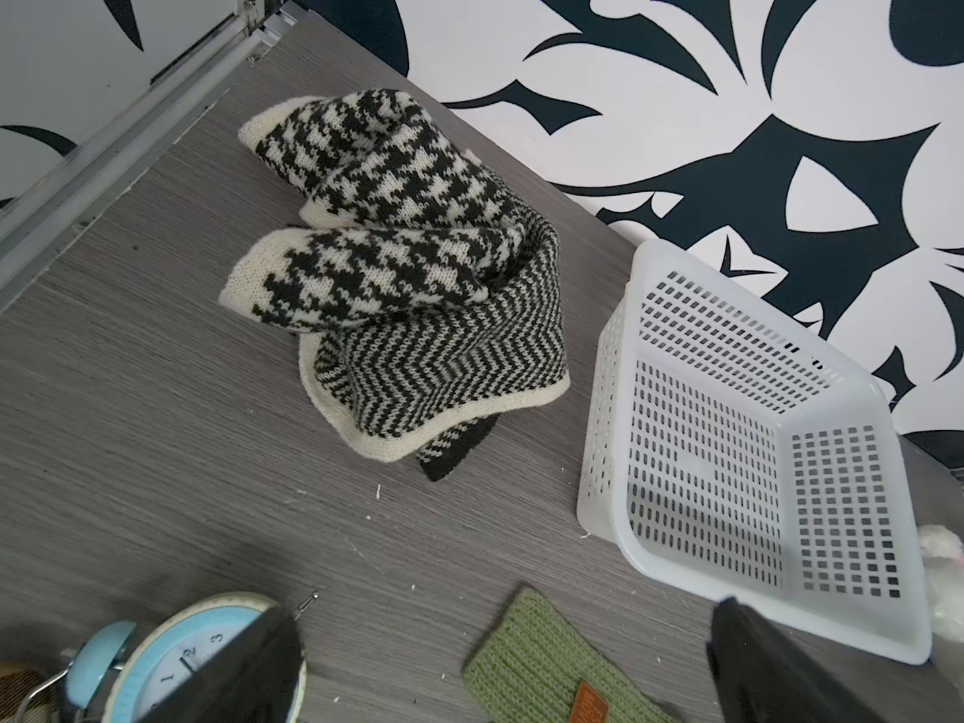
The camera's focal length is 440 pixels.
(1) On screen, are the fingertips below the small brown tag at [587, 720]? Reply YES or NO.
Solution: NO.
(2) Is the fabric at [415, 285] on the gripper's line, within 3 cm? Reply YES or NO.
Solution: NO.
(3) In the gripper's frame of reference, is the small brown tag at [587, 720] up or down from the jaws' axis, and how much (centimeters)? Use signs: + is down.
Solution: 27.5
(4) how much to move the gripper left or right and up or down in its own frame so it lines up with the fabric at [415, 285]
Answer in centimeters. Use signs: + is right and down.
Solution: (-4.5, -2.2)
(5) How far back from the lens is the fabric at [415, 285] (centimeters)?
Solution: 25.0
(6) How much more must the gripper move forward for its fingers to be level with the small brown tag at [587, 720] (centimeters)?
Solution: 12.9
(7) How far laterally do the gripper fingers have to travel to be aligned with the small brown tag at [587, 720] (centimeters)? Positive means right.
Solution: 6.9
